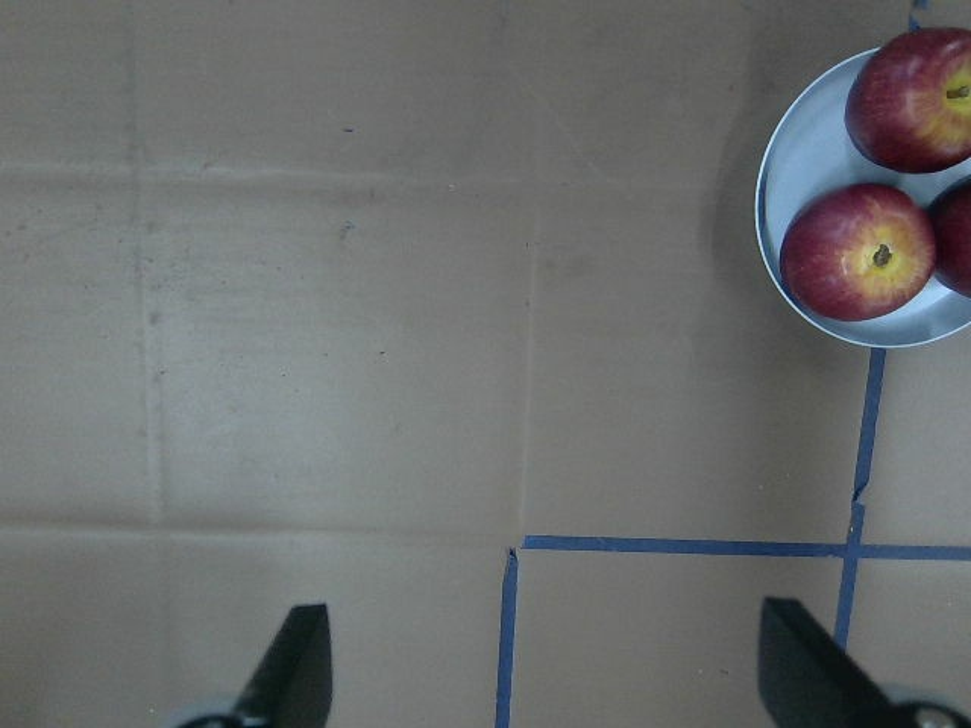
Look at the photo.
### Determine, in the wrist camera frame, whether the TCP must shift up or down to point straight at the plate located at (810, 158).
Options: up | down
up

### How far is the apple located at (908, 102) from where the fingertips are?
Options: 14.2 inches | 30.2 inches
14.2 inches

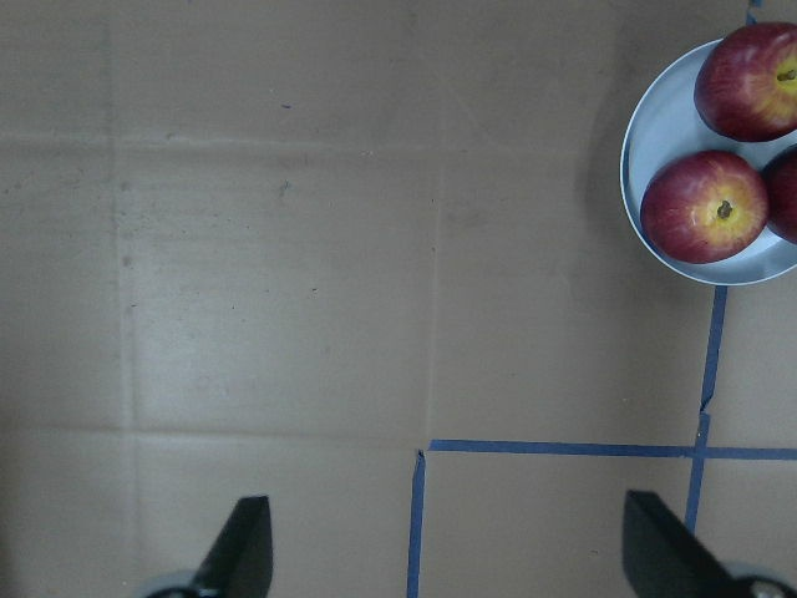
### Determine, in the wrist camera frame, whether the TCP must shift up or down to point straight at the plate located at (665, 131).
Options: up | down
up

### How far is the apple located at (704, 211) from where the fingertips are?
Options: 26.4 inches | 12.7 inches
12.7 inches

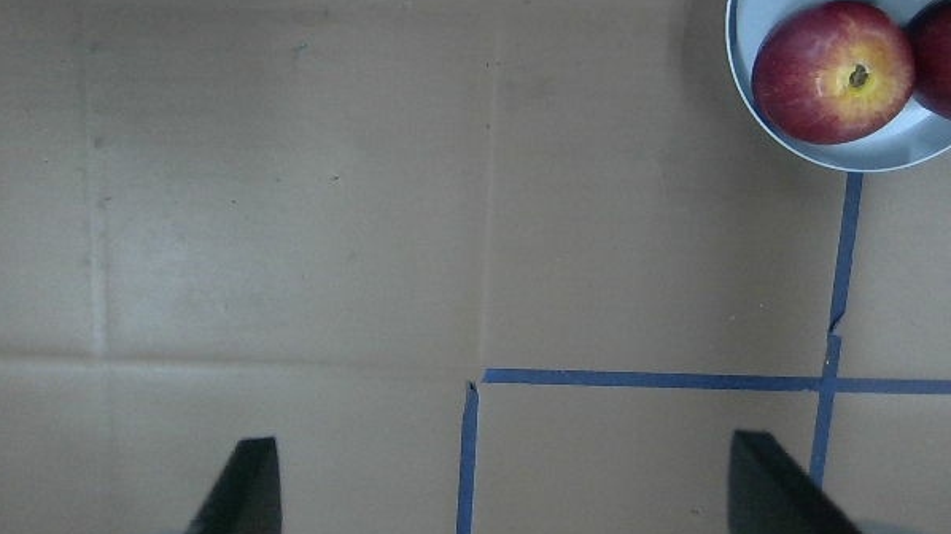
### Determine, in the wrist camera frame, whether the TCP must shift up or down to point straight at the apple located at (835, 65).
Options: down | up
up

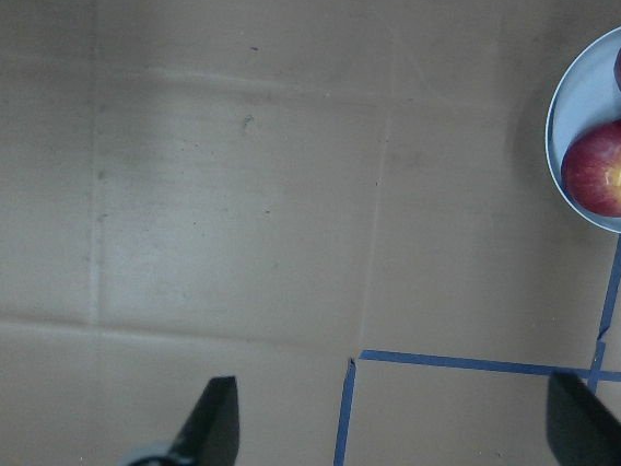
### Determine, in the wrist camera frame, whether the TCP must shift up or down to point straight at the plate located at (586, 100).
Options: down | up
up

